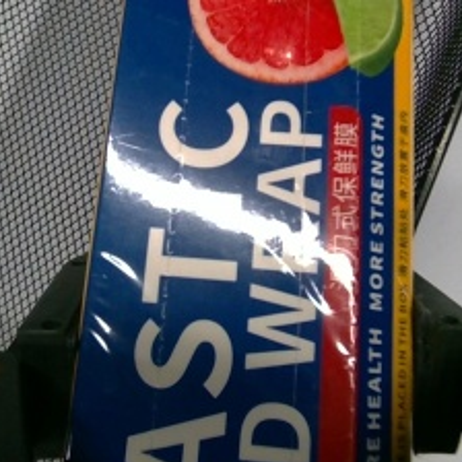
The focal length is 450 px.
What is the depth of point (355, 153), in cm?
6.8
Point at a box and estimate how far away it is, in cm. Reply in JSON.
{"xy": [240, 310], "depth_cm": 6.6}
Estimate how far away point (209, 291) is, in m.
0.07
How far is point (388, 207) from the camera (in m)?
0.07
